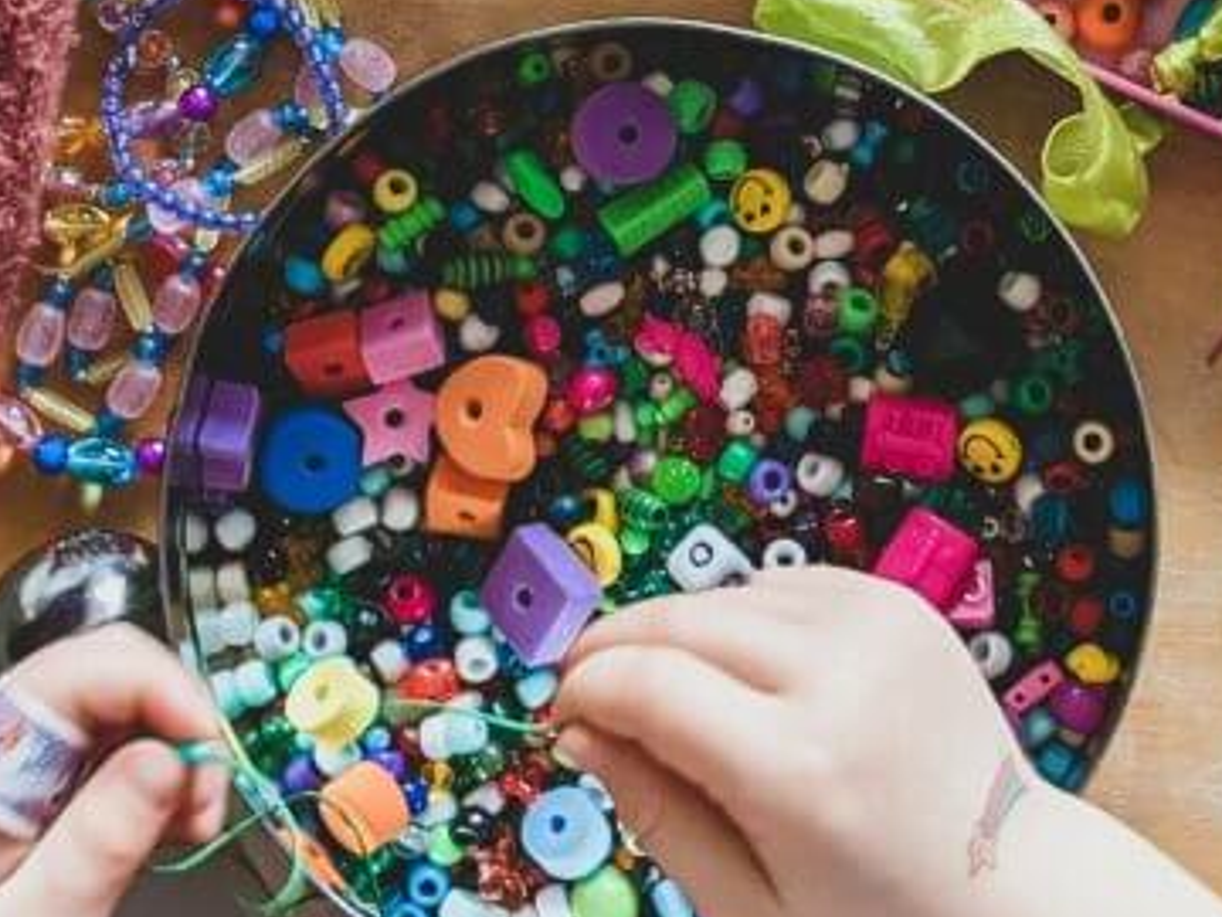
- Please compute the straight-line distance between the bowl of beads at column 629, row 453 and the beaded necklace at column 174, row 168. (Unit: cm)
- 10.7 centimeters.
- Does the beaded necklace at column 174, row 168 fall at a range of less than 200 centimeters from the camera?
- Yep.
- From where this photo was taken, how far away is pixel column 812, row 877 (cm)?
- 62.1 centimeters.
